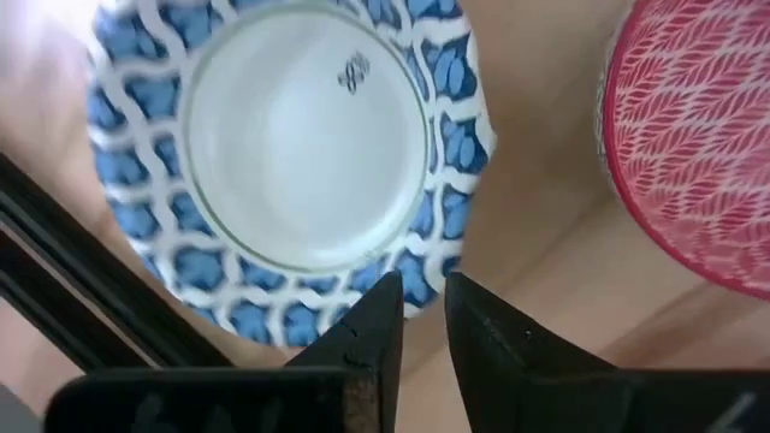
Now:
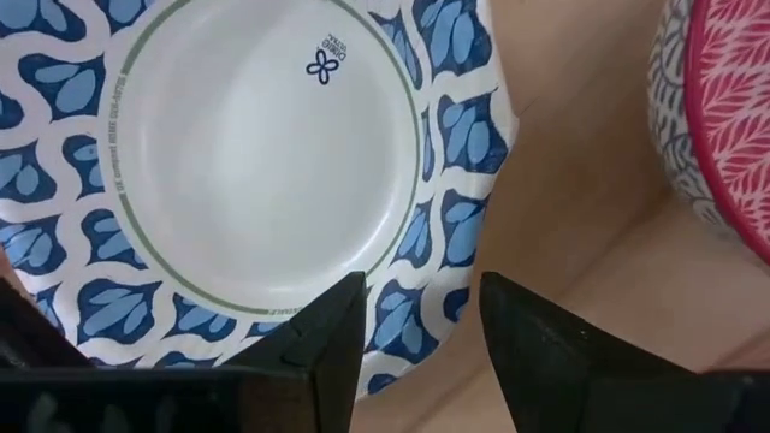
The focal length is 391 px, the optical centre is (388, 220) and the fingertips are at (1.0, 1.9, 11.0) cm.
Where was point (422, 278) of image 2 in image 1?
[426, 248]
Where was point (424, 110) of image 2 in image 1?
[430, 118]
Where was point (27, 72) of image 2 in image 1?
[128, 88]
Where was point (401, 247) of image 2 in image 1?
[412, 223]
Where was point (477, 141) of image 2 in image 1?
[466, 150]
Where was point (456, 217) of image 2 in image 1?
[451, 204]
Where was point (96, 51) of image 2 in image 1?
[175, 67]
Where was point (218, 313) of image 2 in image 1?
[272, 270]
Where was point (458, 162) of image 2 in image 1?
[453, 164]
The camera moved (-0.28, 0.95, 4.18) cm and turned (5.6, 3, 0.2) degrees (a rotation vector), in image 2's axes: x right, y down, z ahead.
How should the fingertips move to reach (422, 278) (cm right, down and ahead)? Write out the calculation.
In image 1: (426, 248)
Lens distortion: small
With the camera's turn undone = (426, 248) rotated by (-5.6, -3, -0.2) degrees = (406, 287)
Shift in x = 406 - 422 = -16 px
Pixels from centre = 406 - 388 = 18 px
Depth = (focal length * move right - pixels from centre * move ahead) / shift = (391 * (-0.28) - 18 * 4.18) / (-16) = (-109.48 - 75.24) / (-16) = -184.72 / (-16) = 11.5 cm
Right of the camera = (x - centre x) * depth / focal length = (422 - 388) * 11.5 / 391 = 1.0 cm
Down from the camera = (y - centre y) * depth / focal length = (278 - 220) * 11.5 / 391 = 1.7 cm
Offset = (right, down, depth) - fingertips = (1.0, 1.7, 11.5) - (1.0, 1.9, 11.0) = (0.0, -0.2, 0.5) cm
Between the fingers? maybe
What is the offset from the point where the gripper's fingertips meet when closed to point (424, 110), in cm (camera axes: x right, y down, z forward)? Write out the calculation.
In image 1: (430, 118)
Lens distortion: small
With the camera's turn undone = (430, 118) rotated by (-5.6, -3, -0.2) degrees = (408, 158)
Shift in y = 158 - 110 = 48 px
Pixels from centre = 158 - 220 = -62 px
Depth = (focal length * move down - pixels from centre * move ahead) / shift = (391 * 0.95 - (-62) * 4.18) / 48 = (371.45 - (-259.16)) / 48 = 630.61 / 48 = 13.1 cm
Right of the camera = (x - centre x) * depth / focal length = (424 - 388) * 13.1 / 391 = 1.2 cm
Down from the camera = (y - centre y) * depth / focal length = (110 - 220) * 13.1 / 391 = -3.7 cm
Offset = (right, down, depth) - fingertips = (1.2, -3.7, 13.1) - (1.0, 1.9, 11.0) = (0.2, -5.6, 2.1) cm
Between the fingers? no
